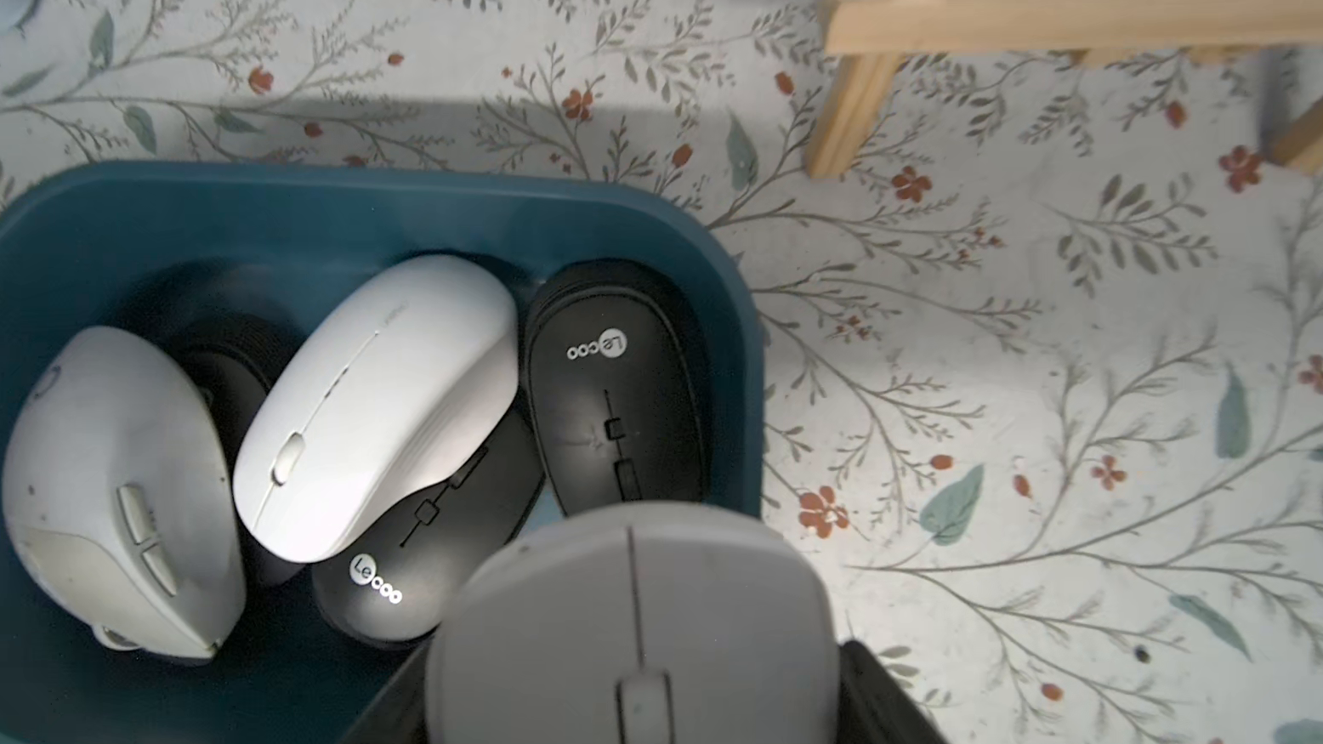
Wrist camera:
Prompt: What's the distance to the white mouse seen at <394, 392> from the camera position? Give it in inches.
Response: I'd say 7.1 inches.

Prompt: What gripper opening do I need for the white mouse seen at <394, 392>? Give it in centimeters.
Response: About 6.4 centimeters, judging by the image.

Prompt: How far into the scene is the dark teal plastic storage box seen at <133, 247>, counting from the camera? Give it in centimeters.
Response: 19.7 centimeters, roughly.

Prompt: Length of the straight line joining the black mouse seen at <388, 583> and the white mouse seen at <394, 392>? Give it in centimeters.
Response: Somewhere around 6.3 centimeters.

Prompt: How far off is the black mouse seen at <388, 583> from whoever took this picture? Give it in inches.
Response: Looks like 7.6 inches.

